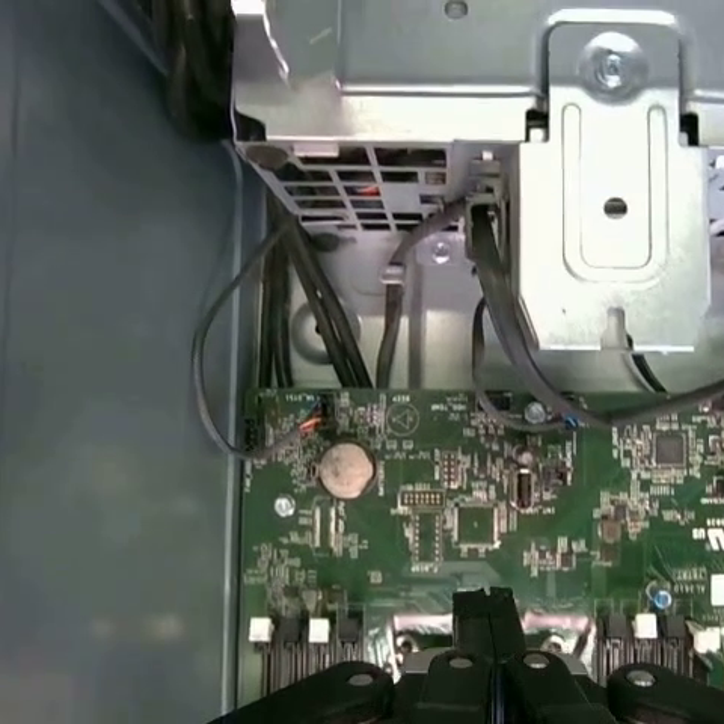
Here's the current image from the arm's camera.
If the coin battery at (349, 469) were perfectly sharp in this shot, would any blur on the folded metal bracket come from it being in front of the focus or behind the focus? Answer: In front of the focus.
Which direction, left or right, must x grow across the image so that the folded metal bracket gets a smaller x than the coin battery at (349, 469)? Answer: Left.
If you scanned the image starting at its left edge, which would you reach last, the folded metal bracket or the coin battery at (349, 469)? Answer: The folded metal bracket.
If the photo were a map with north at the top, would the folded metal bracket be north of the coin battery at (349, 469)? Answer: Yes.
